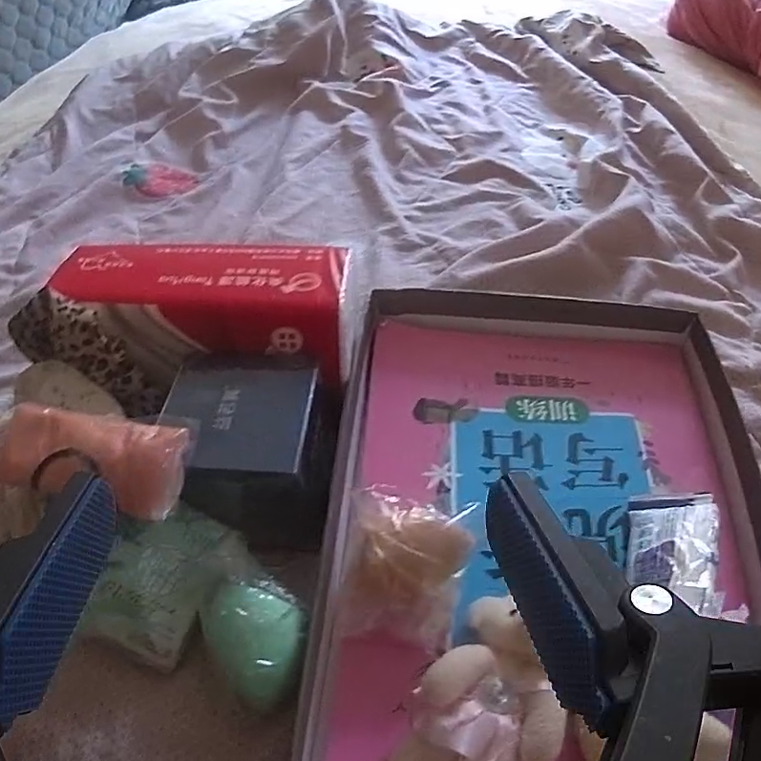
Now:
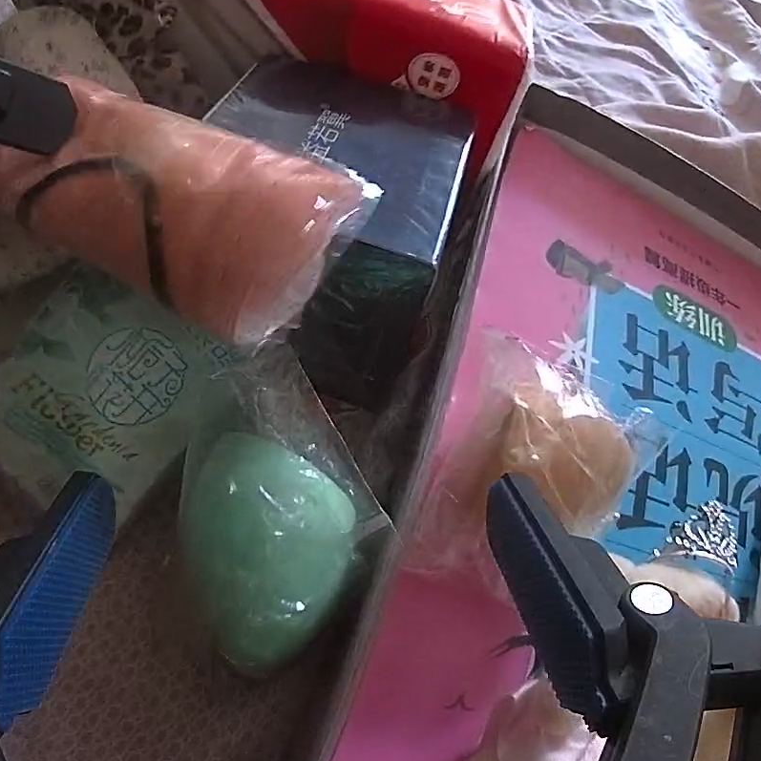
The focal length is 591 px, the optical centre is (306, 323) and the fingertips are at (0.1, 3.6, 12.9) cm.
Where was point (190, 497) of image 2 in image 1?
[206, 625]
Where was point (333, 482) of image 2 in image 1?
[280, 598]
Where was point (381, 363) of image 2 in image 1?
[298, 527]
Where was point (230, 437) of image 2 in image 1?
[218, 588]
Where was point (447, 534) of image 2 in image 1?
[363, 610]
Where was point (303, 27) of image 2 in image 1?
[201, 331]
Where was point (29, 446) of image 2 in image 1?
[115, 617]
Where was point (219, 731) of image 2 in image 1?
[258, 751]
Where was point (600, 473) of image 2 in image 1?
[434, 554]
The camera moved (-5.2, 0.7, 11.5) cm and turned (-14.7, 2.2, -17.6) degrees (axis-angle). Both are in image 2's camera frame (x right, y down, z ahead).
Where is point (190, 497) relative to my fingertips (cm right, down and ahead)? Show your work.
In image 1: (206, 625)
Lens distortion: too large to triangulate
Depth by eye ~ 12.5 cm
Right of the camera ~ -2.6 cm
Down from the camera ~ 3.9 cm
From the fingertips = (right, down, depth) - fingertips = (-2.6, 3.9, 12.5) - (0.1, 3.6, 12.9) = (-2.7, 0.3, -0.4) cm
Between the fingers? maybe
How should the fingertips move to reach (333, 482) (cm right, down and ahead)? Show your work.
In image 1: (280, 598)
Lens distortion: too large to triangulate
Depth by eye ~ 12.7 cm
Right of the camera = (x - centre x) * depth / focal length = (333 - 306) * 12.7 / 591 = 0.6 cm
Down from the camera = (y - centre y) * depth / focal length = (482 - 323) * 12.7 / 591 = 3.4 cm
From the fingertips = (right, down, depth) - fingertips = (0.6, 3.4, 12.7) - (0.1, 3.6, 12.9) = (0.5, -0.2, -0.2) cm
Between the fingers? yes
